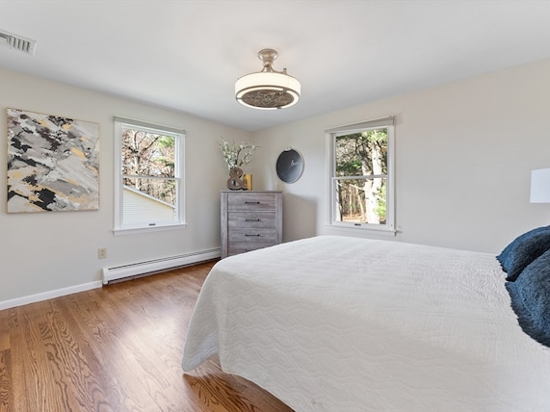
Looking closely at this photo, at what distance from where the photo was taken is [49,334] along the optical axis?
193 centimetres

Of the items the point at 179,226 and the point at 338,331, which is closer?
the point at 338,331

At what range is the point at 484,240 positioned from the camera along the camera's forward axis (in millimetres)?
2664

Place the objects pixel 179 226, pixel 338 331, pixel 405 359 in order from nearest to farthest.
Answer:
pixel 405 359, pixel 338 331, pixel 179 226

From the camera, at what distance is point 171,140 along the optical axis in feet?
12.2

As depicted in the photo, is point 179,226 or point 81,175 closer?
point 81,175

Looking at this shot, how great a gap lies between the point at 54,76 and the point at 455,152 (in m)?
4.11

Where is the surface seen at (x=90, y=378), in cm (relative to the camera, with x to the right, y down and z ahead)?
(-107, 100, 147)

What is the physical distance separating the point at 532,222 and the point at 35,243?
15.5 ft

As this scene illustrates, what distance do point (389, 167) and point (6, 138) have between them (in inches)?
158

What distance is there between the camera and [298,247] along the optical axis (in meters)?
1.99

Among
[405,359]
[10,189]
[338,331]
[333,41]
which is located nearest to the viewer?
[405,359]

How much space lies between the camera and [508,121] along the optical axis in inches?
99.2

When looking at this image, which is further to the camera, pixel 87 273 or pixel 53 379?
pixel 87 273

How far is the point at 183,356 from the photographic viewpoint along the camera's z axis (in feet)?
5.00

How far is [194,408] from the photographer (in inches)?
51.3

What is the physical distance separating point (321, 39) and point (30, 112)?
111 inches

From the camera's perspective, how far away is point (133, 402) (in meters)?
1.32

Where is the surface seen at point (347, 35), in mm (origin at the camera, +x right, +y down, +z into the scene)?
(523, -1249, 1940)

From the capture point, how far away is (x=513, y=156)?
2.50 metres

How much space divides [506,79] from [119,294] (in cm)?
436

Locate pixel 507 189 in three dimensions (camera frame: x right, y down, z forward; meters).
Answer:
(2.16, -0.16, 2.54)

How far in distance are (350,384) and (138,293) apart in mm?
2565
